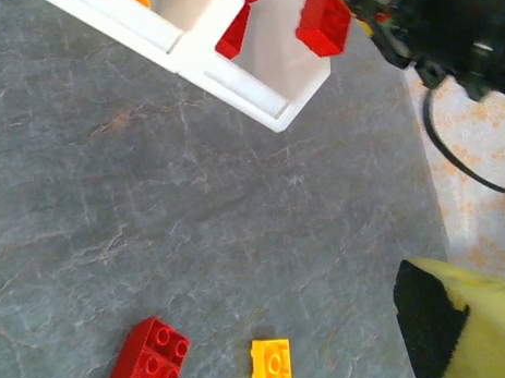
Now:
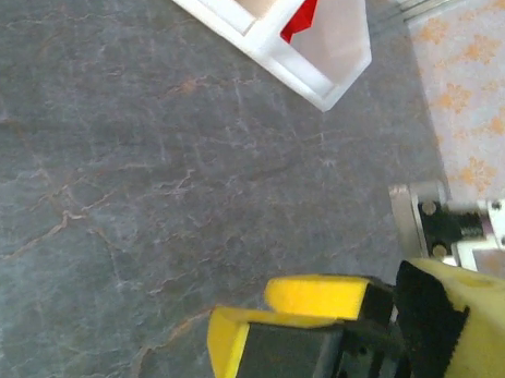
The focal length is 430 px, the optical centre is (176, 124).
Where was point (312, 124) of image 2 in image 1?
[275, 139]
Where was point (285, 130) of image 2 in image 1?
[242, 152]
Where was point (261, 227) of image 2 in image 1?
[214, 274]
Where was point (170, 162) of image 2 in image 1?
[96, 221]
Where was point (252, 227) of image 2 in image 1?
[203, 277]
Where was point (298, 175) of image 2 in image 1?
[259, 203]
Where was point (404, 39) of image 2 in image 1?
hidden
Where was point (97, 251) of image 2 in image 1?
out of view
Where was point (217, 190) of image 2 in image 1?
[158, 242]
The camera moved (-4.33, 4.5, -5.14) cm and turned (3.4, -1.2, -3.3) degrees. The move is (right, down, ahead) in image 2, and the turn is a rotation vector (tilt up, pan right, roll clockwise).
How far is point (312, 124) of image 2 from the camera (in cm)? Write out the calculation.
Match in image 1: (275, 139)
Lens distortion: small
Without the rotation = (275, 139) rotated by (-3.4, 1.2, 3.3) degrees = (283, 171)
Parallax in y = 171 − 124 = 47 px
Pixels from centre = 171 − 124 = 47 px
Depth = (focal length × move down − pixels from centre × move ahead) ÷ parallax = (430 × 4.5 − 47 × (-5.14)) ÷ 47 = (1935 − (-241.58)) ÷ 47 = 2176.58 ÷ 47 = 46.3 cm
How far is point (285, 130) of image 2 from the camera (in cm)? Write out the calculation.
Match in image 1: (242, 152)
Lens distortion: small
Without the rotation = (242, 152) rotated by (-3.4, 1.2, 3.3) degrees = (249, 182)
Parallax in y = 182 − 130 = 52 px
Pixels from centre = 182 − 124 = 58 px
Depth = (focal length × move down − pixels from centre × move ahead) ÷ parallax = (430 × 4.5 − 58 × (-5.14)) ÷ 52 = (1935 − (-298.12)) ÷ 52 = 2233.12 ÷ 52 = 42.9 cm
